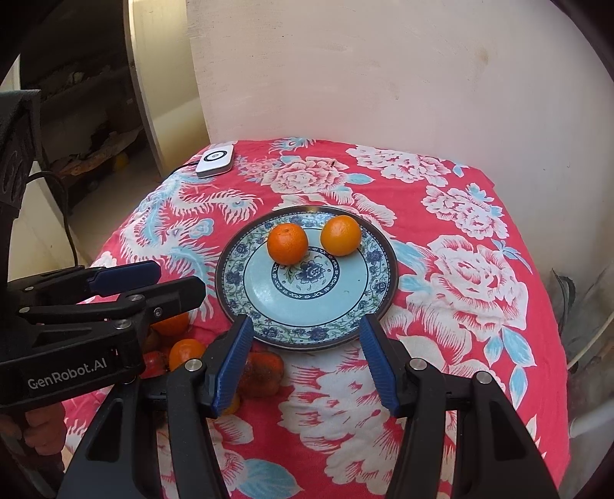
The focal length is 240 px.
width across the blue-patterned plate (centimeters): 14.5
